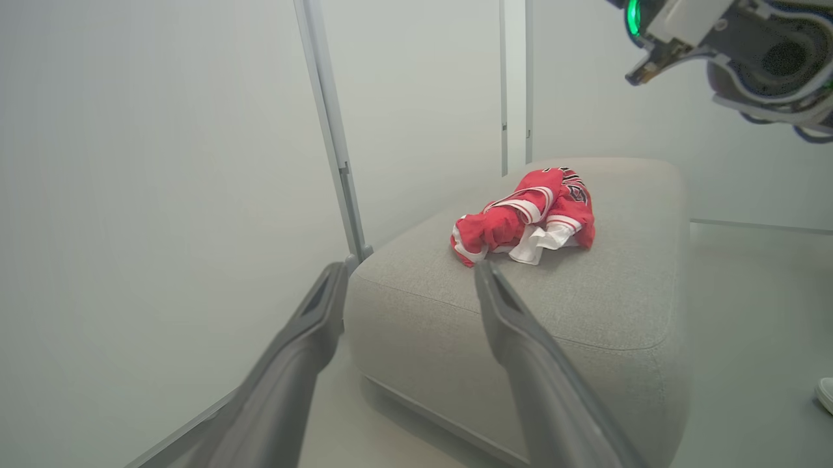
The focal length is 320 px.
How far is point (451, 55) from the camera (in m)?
1.20
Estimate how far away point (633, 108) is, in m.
1.11
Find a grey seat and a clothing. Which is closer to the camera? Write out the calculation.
Grey seat: at (602, 293), depth: about 39.6 cm
Clothing: at (539, 220), depth: about 47.7 cm
Depths: 39.6 < 47.7
Closer: grey seat
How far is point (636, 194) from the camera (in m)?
0.68
